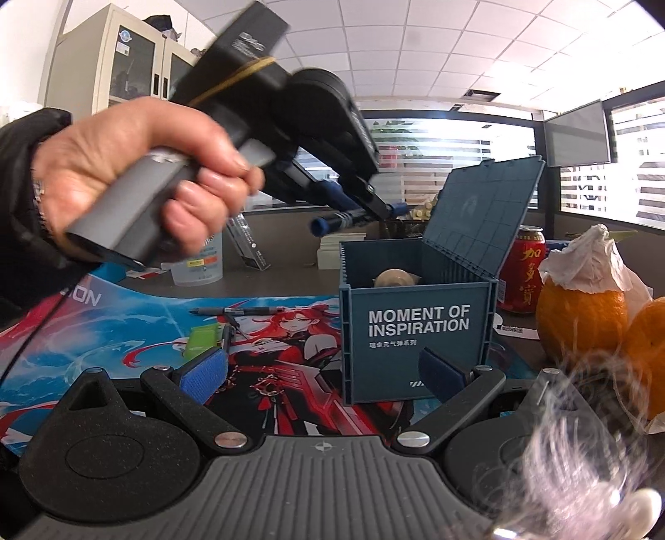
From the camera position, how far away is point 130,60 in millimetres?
903

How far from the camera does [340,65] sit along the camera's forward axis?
128.69 inches

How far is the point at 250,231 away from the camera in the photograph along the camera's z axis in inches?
25.67

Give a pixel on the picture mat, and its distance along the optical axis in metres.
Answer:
(125, 341), 0.339 metres

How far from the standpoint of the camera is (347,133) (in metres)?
0.173

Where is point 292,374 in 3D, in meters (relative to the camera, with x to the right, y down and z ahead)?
(-0.025, 0.091, 0.270)

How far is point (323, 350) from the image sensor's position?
312 mm

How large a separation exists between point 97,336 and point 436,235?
0.467m

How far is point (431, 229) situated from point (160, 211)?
31.7 centimetres

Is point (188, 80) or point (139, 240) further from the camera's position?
point (188, 80)

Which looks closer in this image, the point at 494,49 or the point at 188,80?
the point at 188,80

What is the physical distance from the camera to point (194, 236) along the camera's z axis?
0.431ft

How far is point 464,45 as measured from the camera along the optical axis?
2.458 metres

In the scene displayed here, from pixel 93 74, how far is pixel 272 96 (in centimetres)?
120.8

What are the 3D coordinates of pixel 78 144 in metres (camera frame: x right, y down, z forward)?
(-0.109, -0.059, 0.098)

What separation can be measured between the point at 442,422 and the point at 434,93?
532.0 centimetres

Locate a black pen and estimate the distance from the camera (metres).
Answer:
[237,310], 0.417 metres

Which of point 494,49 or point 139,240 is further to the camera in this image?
point 494,49

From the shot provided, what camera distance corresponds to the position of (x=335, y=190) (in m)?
0.240
